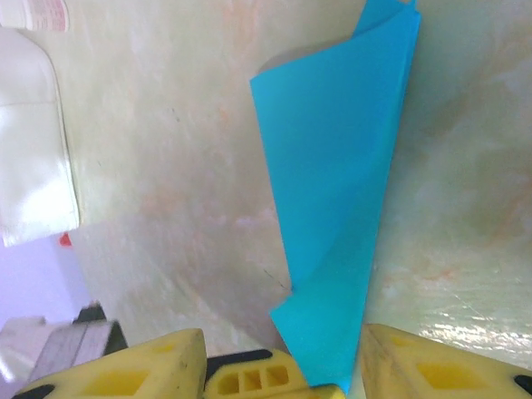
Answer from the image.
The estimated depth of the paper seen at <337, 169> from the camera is 13.8 centimetres.
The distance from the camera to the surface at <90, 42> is 31.1 centimetres.
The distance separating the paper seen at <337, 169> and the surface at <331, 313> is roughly 6.7 centimetres.
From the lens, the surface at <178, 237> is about 27.2 centimetres away.
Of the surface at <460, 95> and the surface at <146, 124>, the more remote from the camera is the surface at <146, 124>.
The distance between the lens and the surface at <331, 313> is 15.8 centimetres.
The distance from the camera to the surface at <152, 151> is 26.9 centimetres.
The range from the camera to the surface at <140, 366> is 7.2 centimetres.
